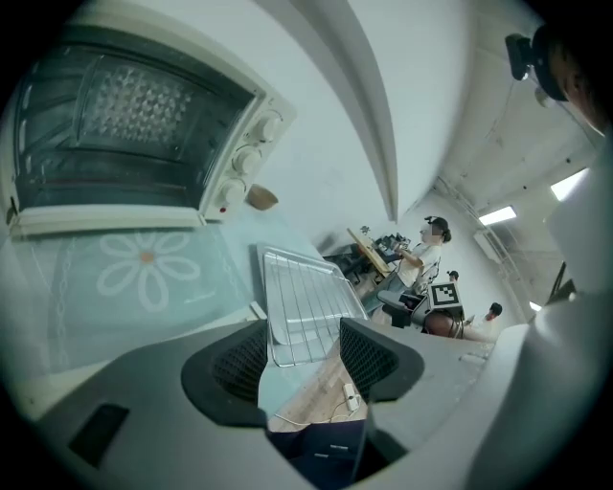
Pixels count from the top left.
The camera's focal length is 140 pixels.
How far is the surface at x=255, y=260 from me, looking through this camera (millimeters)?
289
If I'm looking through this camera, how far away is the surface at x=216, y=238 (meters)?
0.257
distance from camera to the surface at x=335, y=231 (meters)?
1.688
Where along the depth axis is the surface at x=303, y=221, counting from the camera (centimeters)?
116.1
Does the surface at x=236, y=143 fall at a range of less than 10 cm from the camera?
nope
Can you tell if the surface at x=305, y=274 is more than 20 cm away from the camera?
yep
